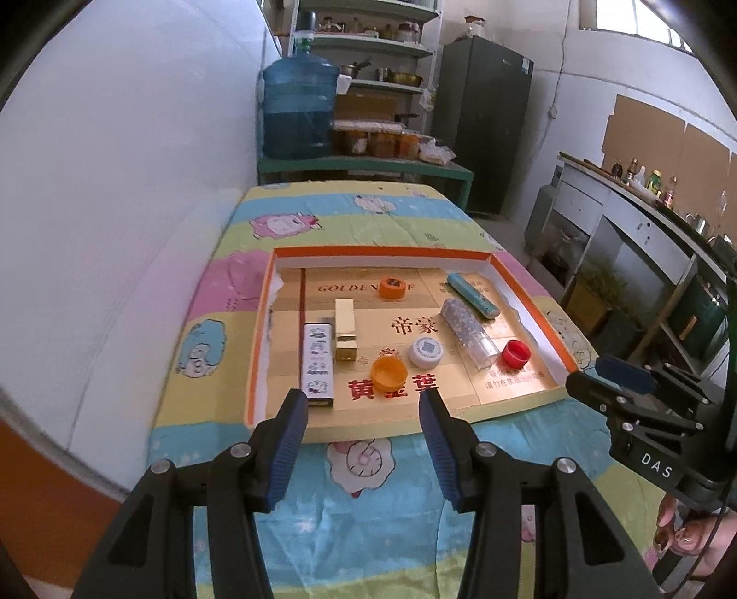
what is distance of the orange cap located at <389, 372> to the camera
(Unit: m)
0.235 m.
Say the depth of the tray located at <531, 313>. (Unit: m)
0.295 m.
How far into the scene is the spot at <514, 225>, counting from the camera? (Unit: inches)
81.7 in.
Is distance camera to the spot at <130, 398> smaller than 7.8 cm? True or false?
False.
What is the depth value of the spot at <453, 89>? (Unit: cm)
142.5 cm.
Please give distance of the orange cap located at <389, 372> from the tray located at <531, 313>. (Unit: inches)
7.7 in.
